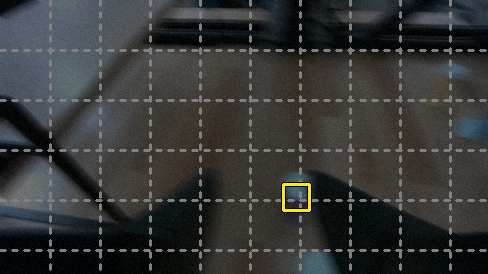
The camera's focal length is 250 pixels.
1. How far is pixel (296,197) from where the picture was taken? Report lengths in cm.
21.5 cm
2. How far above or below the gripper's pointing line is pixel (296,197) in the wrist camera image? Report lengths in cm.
6.6 cm down
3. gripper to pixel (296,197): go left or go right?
right
